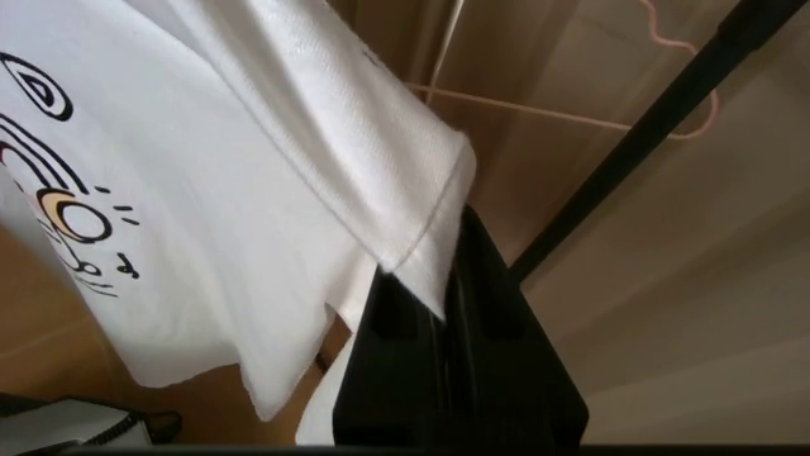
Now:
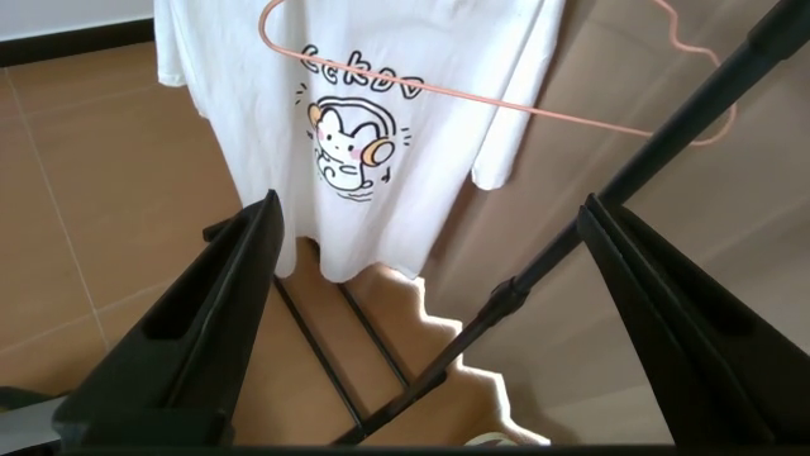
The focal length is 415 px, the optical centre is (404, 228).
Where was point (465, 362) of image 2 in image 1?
hidden
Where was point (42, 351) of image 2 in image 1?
[38, 358]
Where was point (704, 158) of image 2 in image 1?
[690, 152]
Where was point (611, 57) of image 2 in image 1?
[598, 53]
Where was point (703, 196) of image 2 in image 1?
[690, 190]
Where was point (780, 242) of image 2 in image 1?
[766, 233]
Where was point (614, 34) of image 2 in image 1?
[599, 31]
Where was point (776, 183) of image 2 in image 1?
[761, 174]
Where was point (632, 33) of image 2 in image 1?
[617, 29]
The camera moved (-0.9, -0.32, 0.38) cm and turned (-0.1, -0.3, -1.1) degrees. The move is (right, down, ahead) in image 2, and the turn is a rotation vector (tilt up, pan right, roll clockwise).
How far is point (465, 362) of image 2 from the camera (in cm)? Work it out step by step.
Same point in image 1: hidden, so can't triangulate
Depth by eye ≈ 128.0 cm
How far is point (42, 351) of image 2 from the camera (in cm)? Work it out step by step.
Same point in image 1: (38, 358)
Lens distortion: small
With the camera's turn undone = (38, 358) rotated by (0.1, 0.3, 1.1) degrees = (40, 350)
Parallax in x = 40 - 42 = -2 px, too small to triangulate
Depth by eye ≈ 105.2 cm
